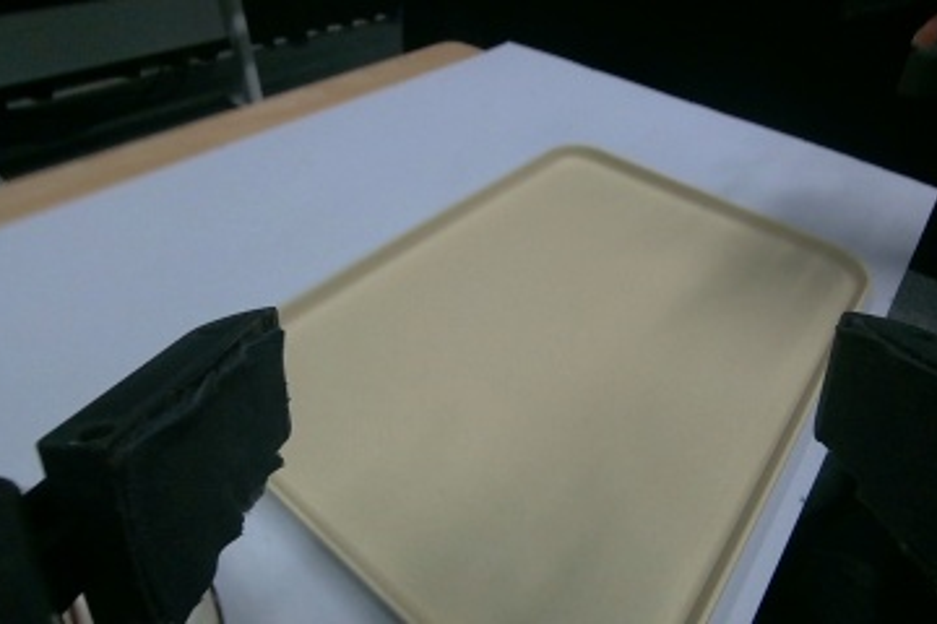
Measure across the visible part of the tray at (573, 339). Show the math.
Real span ≈ 26.8 cm
Edge pixels: (314, 289), (763, 503)
Span in the image = √((763 − 314)² + (503 − 289)²) = 497 px
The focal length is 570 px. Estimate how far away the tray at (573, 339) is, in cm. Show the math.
Distance from the camera = focal length × real span ÷ span in the image = 570 × 26.8 ÷ 497 = 30.7 cm
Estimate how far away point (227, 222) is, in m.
0.40
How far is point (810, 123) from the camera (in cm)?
93.4
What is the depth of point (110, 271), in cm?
35.7
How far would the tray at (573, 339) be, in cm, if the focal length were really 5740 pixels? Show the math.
Distance from the camera = focal length × real span ÷ span in the image = 5740 × 26.8 ÷ 497 = 309.5 cm
